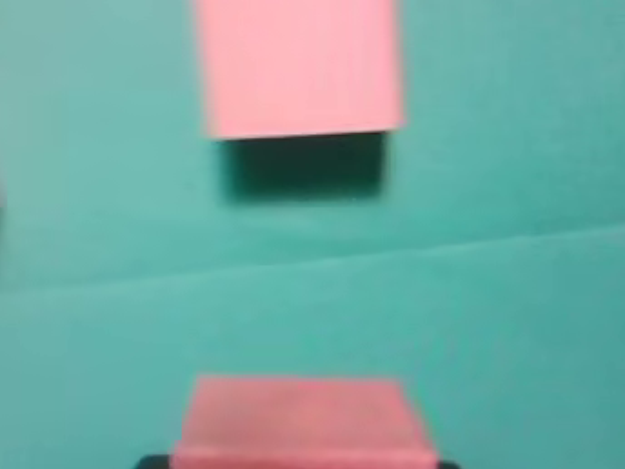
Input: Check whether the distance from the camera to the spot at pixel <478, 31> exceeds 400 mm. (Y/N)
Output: N
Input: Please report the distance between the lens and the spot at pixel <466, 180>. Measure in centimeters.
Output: 17.8 cm
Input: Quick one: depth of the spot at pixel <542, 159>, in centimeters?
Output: 17.8 cm
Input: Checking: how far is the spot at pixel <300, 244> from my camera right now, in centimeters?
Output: 17.9 cm
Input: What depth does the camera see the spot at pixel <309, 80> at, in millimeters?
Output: 145 mm
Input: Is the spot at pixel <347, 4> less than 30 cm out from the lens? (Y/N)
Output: Y
